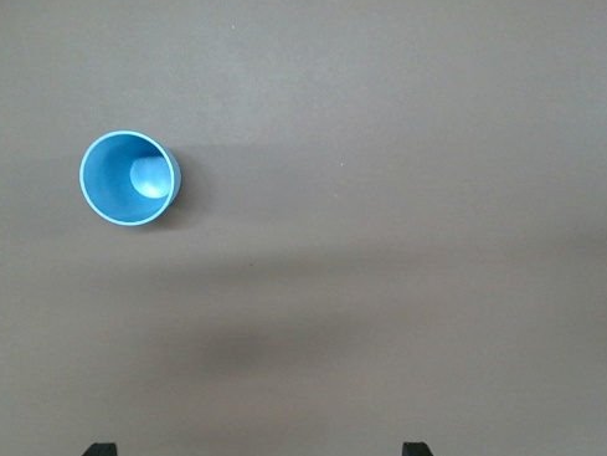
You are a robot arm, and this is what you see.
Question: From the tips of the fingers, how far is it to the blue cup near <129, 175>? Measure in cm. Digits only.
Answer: 40.4

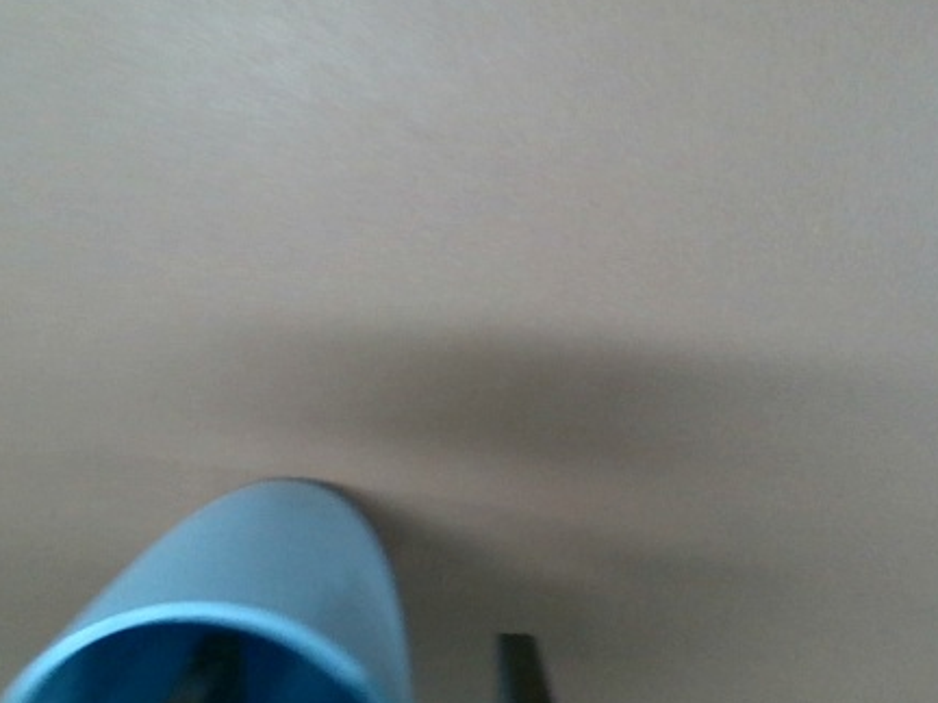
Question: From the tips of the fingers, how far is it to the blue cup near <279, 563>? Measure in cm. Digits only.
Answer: 3.0

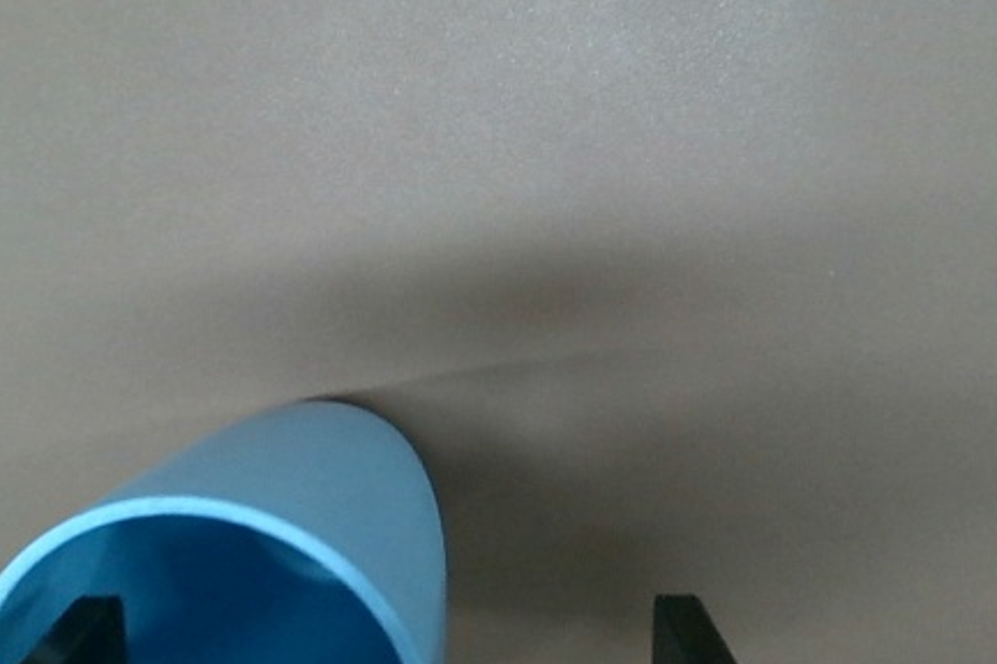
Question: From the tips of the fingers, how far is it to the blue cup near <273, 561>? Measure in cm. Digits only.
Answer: 9.1

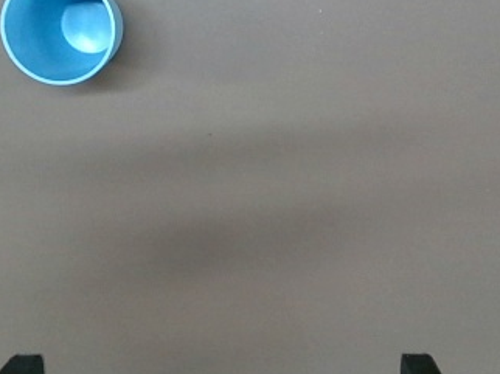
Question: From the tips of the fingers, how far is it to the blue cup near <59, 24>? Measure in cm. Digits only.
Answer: 41.4

